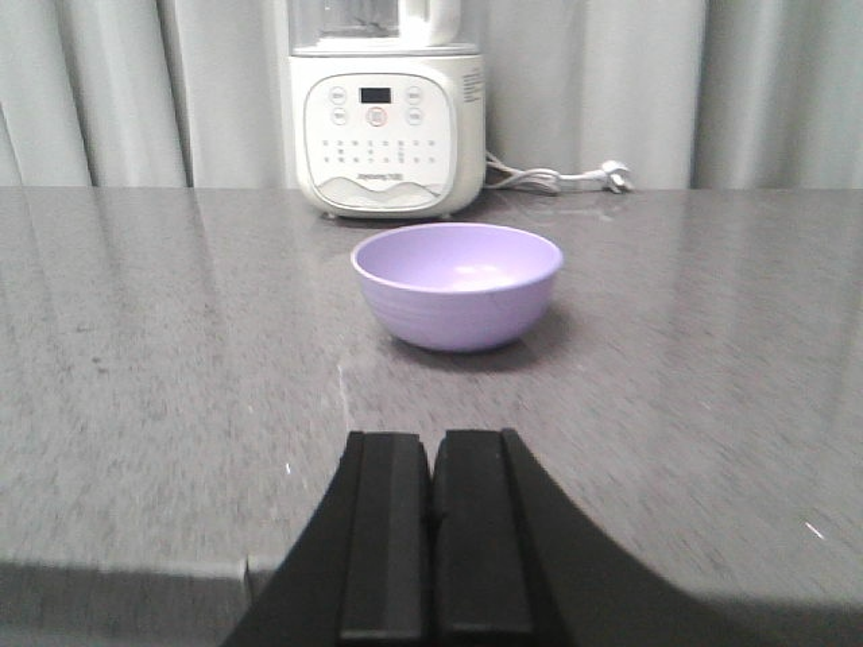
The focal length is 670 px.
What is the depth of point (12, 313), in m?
0.50
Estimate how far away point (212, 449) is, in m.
0.34
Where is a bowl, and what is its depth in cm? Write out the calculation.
Pixel: (433, 309)
Opposite edges: (362, 287), (552, 287)
Apparent size = 552 − 362 = 190 px
True size ≈ 11.4 cm
Depth = focal length × true size ÷ apparent size = 670 × 11.4 ÷ 190 = 40.2 cm
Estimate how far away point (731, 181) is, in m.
0.82
